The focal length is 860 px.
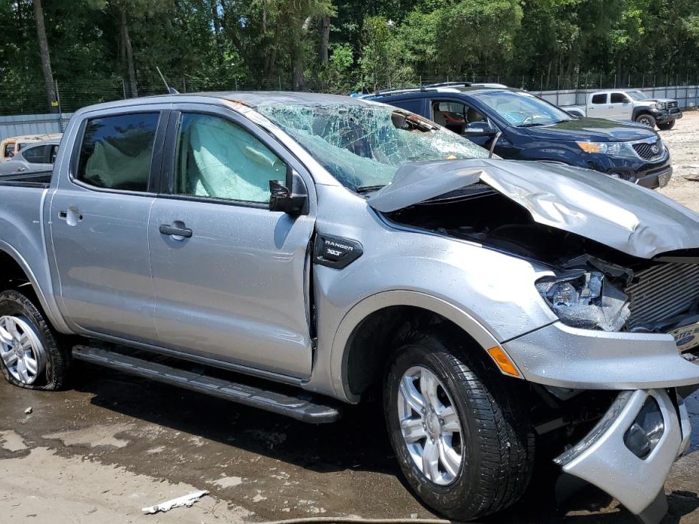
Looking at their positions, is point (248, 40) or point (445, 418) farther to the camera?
point (248, 40)

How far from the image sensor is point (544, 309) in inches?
131

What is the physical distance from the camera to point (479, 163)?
396 centimetres

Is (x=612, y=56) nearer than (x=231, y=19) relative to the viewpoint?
No

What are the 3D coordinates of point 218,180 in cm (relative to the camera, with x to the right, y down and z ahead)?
(-71, -44, 465)

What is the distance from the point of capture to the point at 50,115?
2971cm

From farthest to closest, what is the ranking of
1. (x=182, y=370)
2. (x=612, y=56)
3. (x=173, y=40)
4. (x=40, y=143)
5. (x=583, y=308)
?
1. (x=612, y=56)
2. (x=173, y=40)
3. (x=40, y=143)
4. (x=182, y=370)
5. (x=583, y=308)

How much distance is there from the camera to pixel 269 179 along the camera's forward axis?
14.6 feet

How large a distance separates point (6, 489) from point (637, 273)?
3.26 m

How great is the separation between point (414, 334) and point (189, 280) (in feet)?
4.59

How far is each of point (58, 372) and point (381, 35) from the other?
42.1 m

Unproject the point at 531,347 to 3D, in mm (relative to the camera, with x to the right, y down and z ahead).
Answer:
(701, 330, 3305)

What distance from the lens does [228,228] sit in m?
4.40

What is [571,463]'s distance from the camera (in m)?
3.13

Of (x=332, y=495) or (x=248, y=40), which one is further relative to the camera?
(x=248, y=40)

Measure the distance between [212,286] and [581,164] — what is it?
310 inches

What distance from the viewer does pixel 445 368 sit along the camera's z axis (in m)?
3.58

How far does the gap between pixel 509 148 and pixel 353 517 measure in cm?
829

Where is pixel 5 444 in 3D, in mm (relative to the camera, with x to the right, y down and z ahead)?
(-2017, 1074, 4985)

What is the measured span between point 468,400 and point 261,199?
1609 mm

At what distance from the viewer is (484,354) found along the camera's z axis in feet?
11.8

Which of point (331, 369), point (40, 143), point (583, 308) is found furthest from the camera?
point (40, 143)

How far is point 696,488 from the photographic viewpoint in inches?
158
